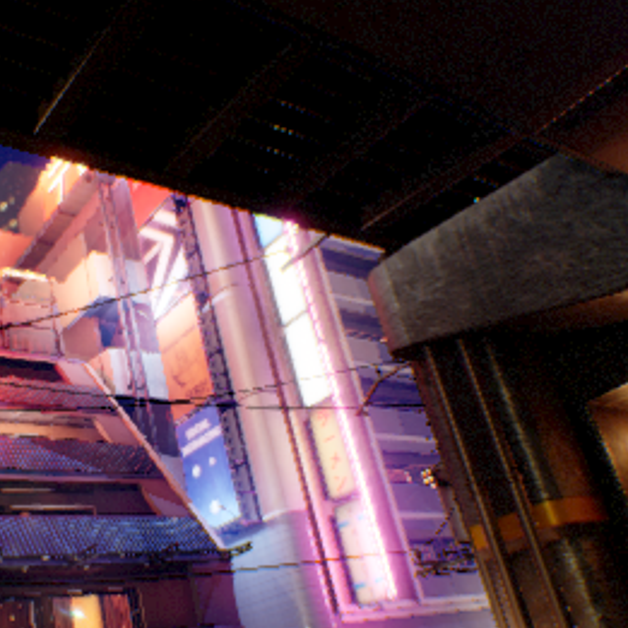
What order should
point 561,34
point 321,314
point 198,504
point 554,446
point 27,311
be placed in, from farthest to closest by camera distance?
point 321,314 > point 27,311 > point 198,504 > point 554,446 > point 561,34

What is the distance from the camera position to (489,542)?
36.1 ft

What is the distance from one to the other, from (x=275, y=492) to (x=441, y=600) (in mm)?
7470

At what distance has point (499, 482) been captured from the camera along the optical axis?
1136 cm

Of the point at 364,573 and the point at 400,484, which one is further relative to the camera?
the point at 400,484

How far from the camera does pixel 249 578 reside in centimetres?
2630

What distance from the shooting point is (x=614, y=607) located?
34.2 feet

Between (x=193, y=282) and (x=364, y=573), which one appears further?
(x=193, y=282)

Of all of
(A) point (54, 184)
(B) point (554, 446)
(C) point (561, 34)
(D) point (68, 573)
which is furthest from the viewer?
(A) point (54, 184)

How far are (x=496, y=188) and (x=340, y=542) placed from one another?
16.6 metres

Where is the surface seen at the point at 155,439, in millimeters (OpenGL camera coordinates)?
(-6193, -4916, -28986)

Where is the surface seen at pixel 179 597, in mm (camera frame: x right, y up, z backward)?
(-3908, -8317, -21437)

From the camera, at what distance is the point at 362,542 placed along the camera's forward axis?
83.6ft

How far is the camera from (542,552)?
34.7 ft

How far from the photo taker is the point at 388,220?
11.9m

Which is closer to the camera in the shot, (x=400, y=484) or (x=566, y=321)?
(x=566, y=321)

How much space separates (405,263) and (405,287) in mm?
371

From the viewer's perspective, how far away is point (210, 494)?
2703cm

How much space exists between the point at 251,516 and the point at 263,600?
288 cm

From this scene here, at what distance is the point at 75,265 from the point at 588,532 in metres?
29.5

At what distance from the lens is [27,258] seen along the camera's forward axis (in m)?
38.4

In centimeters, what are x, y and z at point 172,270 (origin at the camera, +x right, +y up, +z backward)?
(-582, 165, -3081)

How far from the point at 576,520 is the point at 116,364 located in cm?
2229
